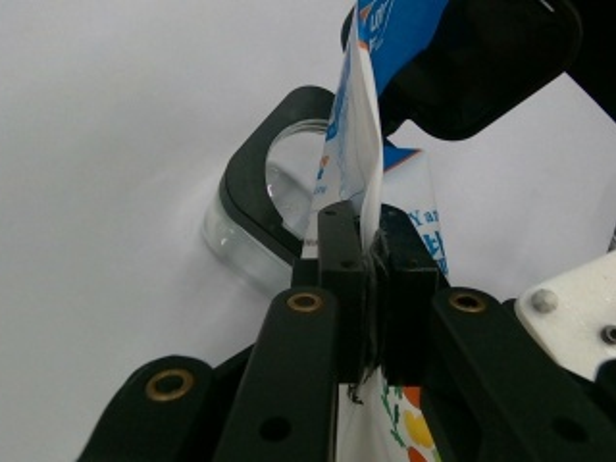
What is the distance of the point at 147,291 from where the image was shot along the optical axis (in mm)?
217

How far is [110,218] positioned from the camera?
220 millimetres

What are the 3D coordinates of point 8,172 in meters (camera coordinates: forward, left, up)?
(0.209, 0.148, 0.029)

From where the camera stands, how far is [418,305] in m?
0.08

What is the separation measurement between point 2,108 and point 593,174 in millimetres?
446

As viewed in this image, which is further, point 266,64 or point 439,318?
point 266,64

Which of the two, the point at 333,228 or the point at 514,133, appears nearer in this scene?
the point at 333,228

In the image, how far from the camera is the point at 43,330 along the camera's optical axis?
19.6cm

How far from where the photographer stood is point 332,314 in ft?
0.23

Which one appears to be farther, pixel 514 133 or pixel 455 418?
pixel 514 133

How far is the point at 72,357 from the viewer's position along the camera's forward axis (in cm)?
19.8

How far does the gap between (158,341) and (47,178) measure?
0.10 meters

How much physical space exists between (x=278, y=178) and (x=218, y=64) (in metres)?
0.08

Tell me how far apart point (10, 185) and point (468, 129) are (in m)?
0.22

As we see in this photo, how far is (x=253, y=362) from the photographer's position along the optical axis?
6.0 cm

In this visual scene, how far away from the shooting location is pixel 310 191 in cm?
26.6

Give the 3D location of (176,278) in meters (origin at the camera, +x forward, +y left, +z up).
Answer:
(0.223, 0.070, -0.025)
